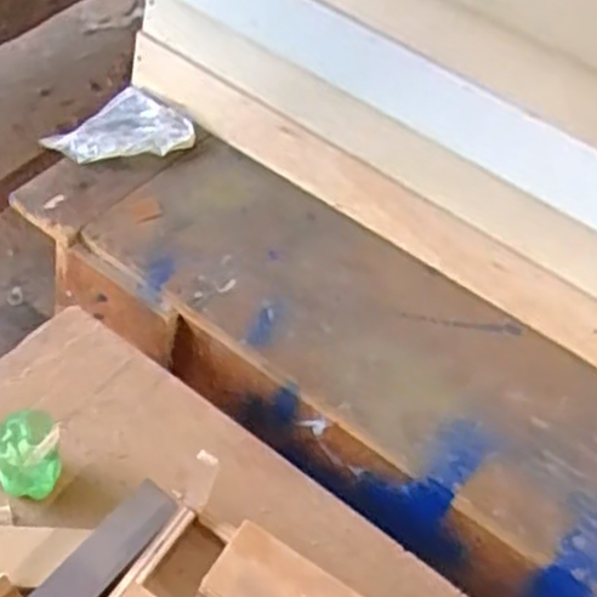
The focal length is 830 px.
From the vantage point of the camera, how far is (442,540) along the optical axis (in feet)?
2.908

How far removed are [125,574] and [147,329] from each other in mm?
344

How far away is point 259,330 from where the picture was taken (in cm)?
88.7

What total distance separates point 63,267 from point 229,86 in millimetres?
283

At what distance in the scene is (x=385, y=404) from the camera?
0.863 meters

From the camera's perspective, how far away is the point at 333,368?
874mm

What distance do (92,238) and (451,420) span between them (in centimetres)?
42.7

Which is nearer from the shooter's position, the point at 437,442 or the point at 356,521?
the point at 356,521

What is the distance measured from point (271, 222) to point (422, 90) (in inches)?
8.45

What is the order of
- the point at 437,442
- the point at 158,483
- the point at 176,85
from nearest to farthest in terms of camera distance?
the point at 158,483 < the point at 437,442 < the point at 176,85

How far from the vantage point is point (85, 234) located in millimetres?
923

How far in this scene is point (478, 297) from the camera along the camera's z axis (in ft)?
3.272

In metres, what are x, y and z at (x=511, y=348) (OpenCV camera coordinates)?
(0.221, 0.061, 0.952)

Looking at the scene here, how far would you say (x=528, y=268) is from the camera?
952mm

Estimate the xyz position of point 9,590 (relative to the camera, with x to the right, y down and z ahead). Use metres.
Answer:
(-0.234, 0.235, 0.623)

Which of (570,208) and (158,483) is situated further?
(570,208)

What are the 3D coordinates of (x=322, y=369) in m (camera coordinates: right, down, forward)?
(0.022, 0.075, 0.874)

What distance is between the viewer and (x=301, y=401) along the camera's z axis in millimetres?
872

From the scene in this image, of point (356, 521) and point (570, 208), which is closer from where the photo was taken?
point (356, 521)

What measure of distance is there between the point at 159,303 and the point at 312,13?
12.72 inches

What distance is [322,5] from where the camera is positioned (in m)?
0.916

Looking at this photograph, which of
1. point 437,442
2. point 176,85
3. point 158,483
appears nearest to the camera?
point 158,483

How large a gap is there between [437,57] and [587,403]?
37.8 centimetres
